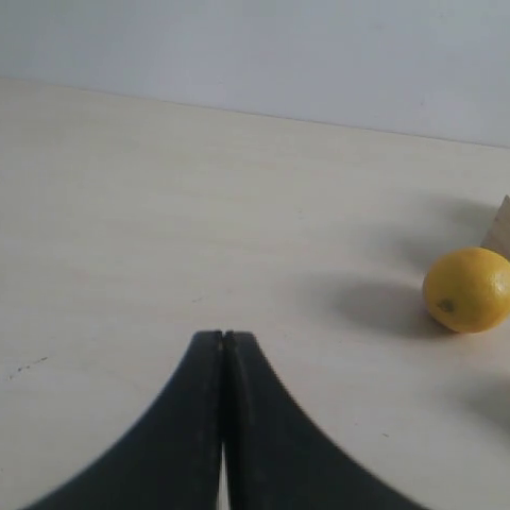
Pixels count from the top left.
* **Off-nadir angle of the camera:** 52°
